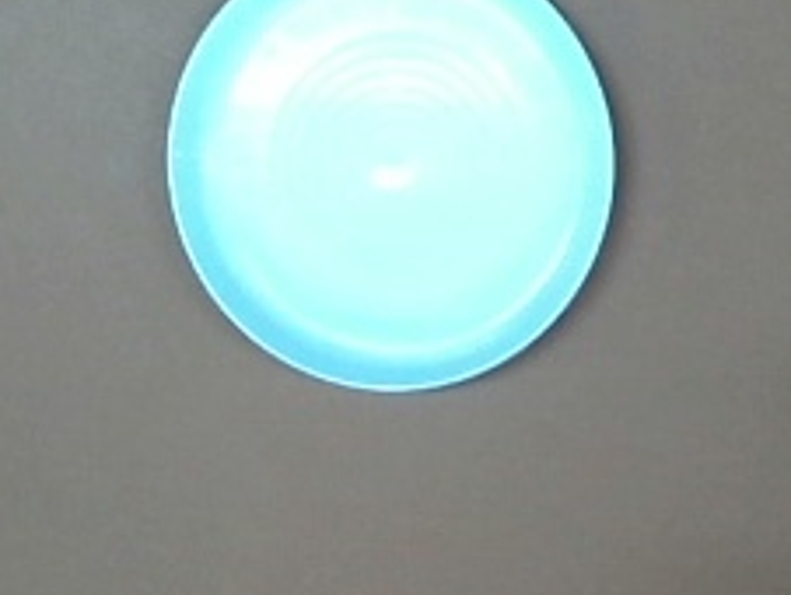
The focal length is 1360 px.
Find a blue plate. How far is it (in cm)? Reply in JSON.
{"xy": [397, 159], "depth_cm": 56.6}
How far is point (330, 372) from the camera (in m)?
0.575
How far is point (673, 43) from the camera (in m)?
0.558
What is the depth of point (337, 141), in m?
0.566
